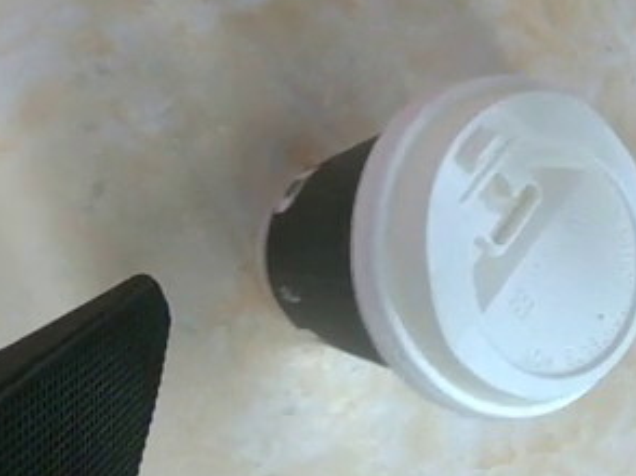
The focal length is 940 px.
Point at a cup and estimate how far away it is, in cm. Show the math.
Pixel: (431, 303)
Edges: (398, 375), (553, 92)
Span in the image = sqrt((553 - 398)**2 + (375 - 92)**2) = 323 px
Real span ~ 8.1 cm
Depth = focal length * real span / span in the image = 940 * 8.1 / 323 = 23.6 cm
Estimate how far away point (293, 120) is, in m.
0.333
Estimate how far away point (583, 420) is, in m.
0.390
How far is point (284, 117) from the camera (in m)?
0.331
